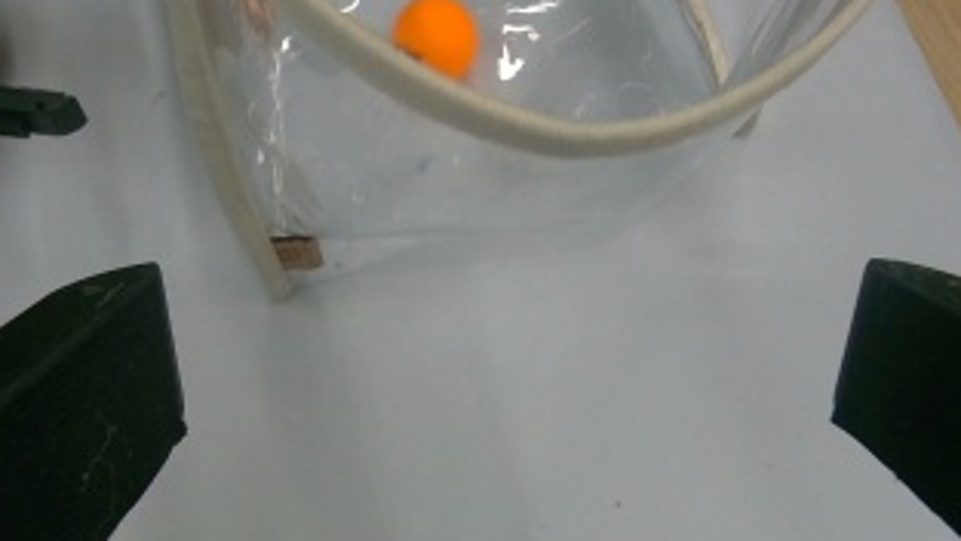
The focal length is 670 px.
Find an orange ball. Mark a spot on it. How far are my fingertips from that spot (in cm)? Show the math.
Where the fingertips would meet: at (512, 336), depth ≈ 11.2 cm
Orange ball: at (434, 32), depth ≈ 29.6 cm
Ahead = object depth - fingertip depth = 29.6 - 11.2 = 18.4 cm
Right of the fingertips ≈ -2.0 cm
Down from the fingertips ≈ -12.4 cm
Straight-line distance = √(ahead² + right² + down²) = √(18.4² + (-2.0)² + (-12.4)²) = 22.3 cm
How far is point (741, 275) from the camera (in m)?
0.307
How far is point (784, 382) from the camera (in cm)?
29.7
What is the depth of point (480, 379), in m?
0.302
